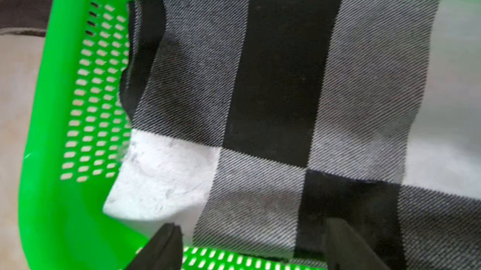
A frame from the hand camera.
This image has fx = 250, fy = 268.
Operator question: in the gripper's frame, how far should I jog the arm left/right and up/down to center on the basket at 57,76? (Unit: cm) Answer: It's 14.0 cm left and 2.5 cm up in the gripper's frame.
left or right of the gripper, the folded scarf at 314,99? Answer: For the folded scarf at 314,99, it's right.
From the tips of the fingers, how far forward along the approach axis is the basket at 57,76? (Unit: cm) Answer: 10.4 cm.
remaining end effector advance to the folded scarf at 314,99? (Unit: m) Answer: Roughly 0.126 m ahead of the tips.
